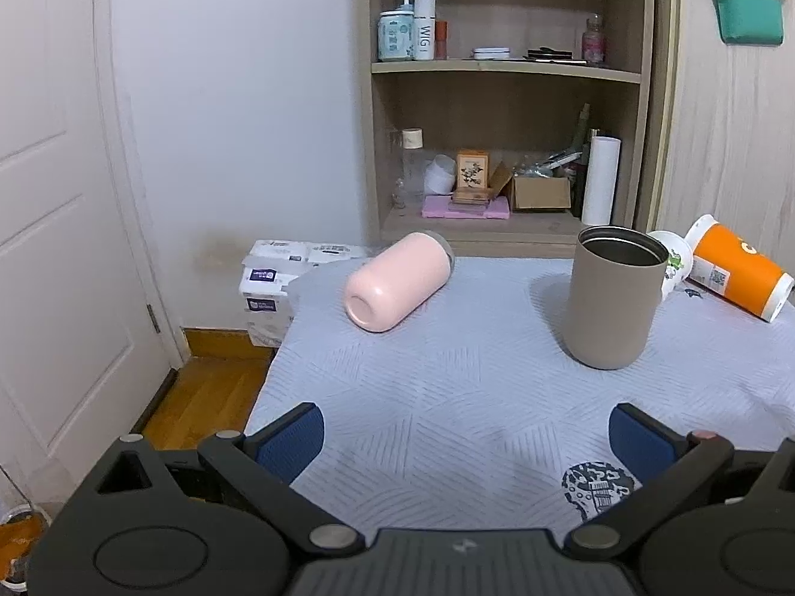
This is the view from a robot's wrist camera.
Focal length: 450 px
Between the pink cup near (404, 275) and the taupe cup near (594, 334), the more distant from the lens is the pink cup.
